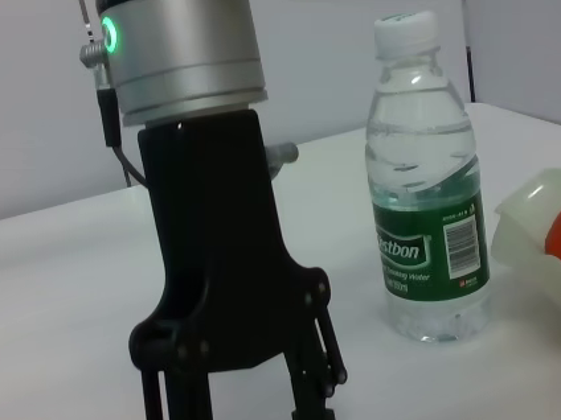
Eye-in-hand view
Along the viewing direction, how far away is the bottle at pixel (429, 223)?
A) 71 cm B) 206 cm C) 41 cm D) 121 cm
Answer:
C
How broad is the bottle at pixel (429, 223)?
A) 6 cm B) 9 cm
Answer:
A
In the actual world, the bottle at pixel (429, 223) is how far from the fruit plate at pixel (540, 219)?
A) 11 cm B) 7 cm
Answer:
A
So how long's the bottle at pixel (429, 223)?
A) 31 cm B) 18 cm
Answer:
B
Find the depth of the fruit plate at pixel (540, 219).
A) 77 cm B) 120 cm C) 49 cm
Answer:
C
